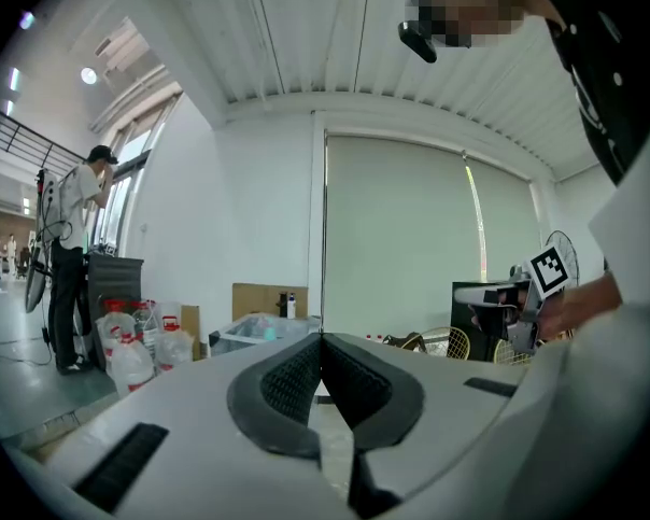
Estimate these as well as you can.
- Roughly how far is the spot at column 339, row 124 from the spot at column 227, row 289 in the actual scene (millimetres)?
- About 1868 millimetres apart.
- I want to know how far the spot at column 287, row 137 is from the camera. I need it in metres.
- Roughly 1.249 metres from the viewpoint.
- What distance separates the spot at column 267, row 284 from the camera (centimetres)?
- The spot at column 267, row 284 sits about 119.7 centimetres away.
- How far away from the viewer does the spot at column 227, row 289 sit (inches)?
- I'd say 47.2 inches.
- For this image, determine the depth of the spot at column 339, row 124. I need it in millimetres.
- 1327 millimetres.
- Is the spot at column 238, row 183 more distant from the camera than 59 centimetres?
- yes
